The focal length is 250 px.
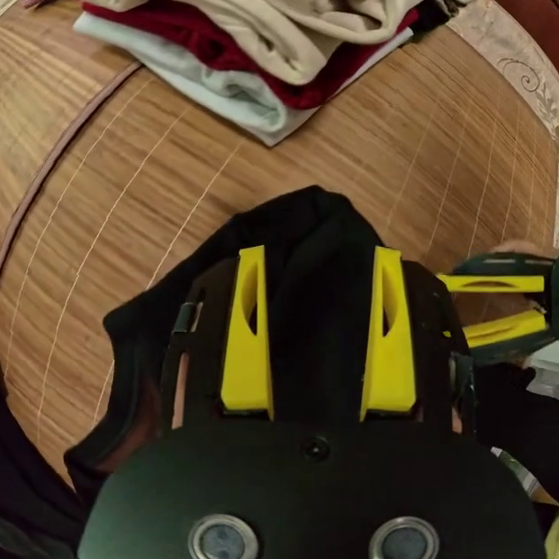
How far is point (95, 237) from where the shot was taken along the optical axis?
205 mm

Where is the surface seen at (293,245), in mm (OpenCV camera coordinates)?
(12, -29, 213)

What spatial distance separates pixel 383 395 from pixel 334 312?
0.15 m

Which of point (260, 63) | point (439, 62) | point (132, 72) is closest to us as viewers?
point (260, 63)

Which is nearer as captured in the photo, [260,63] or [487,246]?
[260,63]

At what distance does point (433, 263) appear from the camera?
0.27 meters

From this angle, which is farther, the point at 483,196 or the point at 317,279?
the point at 483,196

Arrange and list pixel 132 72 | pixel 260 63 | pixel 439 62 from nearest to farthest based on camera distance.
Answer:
pixel 260 63, pixel 132 72, pixel 439 62

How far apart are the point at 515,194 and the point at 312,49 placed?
1.459 ft

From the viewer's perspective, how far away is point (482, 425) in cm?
29.1

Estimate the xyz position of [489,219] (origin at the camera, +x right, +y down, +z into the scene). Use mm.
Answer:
(313, -84, 282)

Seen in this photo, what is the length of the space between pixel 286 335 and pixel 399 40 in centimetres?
40.6

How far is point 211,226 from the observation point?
22.5cm

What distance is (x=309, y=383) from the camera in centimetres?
22.2

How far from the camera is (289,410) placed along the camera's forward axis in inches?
8.79

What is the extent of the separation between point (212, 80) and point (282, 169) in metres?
0.11

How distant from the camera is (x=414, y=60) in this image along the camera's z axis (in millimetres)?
258

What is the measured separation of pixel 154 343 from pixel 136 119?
0.718ft

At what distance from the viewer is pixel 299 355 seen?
21.9cm

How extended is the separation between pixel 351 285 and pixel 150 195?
0.667 feet

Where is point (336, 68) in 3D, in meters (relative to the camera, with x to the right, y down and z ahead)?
(0.037, -0.155, 0.139)

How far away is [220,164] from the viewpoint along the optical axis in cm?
22.2
